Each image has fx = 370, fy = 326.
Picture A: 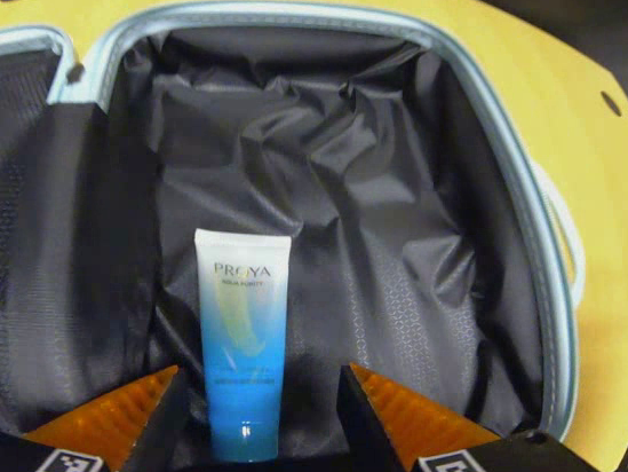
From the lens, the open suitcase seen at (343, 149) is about 22.6cm away.
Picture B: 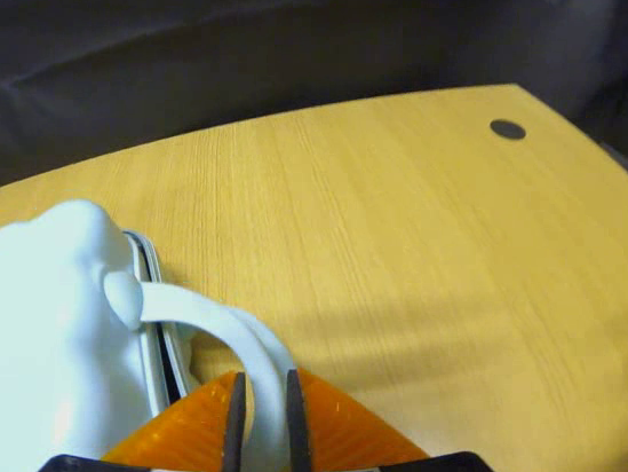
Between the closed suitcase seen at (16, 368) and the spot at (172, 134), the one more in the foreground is the closed suitcase seen at (16, 368).
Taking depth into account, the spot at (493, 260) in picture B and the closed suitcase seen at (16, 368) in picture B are 35.9cm apart.
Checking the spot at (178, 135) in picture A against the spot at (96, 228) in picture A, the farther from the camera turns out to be the spot at (178, 135) in picture A.
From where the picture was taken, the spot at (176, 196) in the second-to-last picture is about 18.5cm away.
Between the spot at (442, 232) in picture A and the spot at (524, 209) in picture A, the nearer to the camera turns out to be the spot at (524, 209) in picture A.
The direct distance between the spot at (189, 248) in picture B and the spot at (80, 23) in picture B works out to 36.4cm.
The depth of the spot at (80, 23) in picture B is 31.9cm.
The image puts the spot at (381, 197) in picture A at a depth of 22.3cm.
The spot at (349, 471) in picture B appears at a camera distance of 7.2cm.
